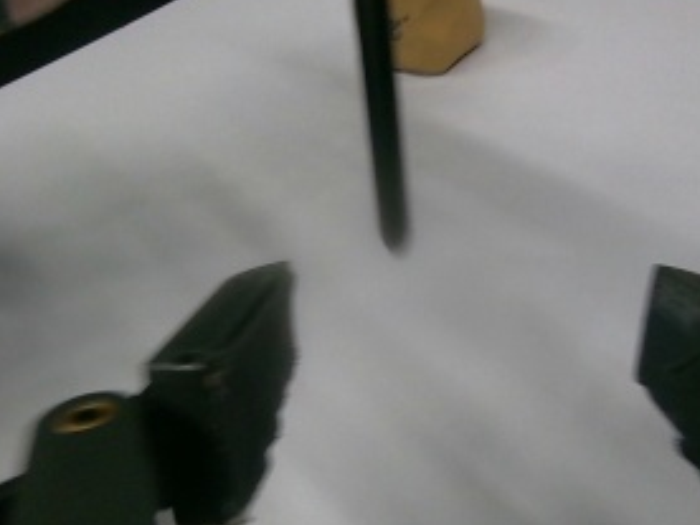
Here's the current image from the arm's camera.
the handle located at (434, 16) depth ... 32cm
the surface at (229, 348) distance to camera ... 7cm
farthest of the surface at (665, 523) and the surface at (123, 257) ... The surface at (123, 257)
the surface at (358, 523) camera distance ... 18cm
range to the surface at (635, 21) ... 34cm
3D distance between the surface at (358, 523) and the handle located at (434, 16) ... 27cm
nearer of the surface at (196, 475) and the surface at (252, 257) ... The surface at (196, 475)
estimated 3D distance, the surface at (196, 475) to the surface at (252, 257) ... 21cm
